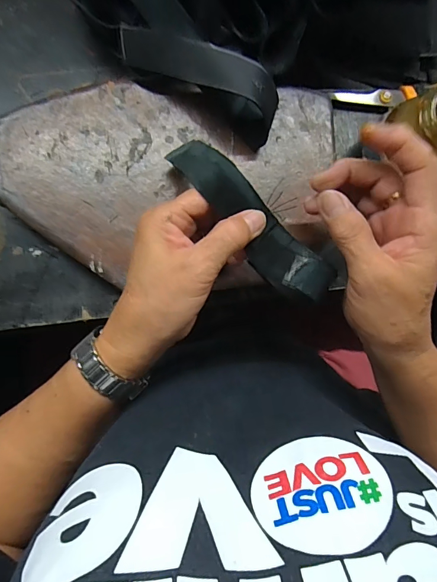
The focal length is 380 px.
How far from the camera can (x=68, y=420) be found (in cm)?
24.7

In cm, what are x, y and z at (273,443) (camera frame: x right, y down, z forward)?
(3.3, 9.2, 22.9)

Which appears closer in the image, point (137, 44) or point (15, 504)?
point (15, 504)

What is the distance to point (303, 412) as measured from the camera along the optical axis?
0.250 meters

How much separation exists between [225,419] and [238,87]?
234 mm

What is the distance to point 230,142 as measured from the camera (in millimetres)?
320

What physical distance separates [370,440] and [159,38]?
0.313 metres

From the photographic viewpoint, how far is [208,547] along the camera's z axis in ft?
0.565

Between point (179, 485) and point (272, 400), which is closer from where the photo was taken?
point (179, 485)

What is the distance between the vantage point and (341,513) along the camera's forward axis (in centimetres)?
18.5

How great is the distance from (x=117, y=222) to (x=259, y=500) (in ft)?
0.712

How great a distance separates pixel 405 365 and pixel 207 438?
0.457ft

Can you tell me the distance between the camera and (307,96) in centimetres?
33.1

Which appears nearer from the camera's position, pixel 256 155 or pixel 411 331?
pixel 411 331

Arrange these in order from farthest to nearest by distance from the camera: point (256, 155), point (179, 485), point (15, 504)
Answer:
point (256, 155) → point (15, 504) → point (179, 485)

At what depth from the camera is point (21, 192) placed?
289 mm

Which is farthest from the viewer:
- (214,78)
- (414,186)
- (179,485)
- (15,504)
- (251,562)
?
(214,78)

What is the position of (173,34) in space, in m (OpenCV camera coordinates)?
(-0.033, -0.188, 0.280)

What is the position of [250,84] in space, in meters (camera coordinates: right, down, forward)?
(0.023, -0.150, 0.277)

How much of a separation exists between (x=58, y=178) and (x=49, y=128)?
0.042 m

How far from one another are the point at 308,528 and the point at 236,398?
0.316ft

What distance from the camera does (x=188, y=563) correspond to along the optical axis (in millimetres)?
164

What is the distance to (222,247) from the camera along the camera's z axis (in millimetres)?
227
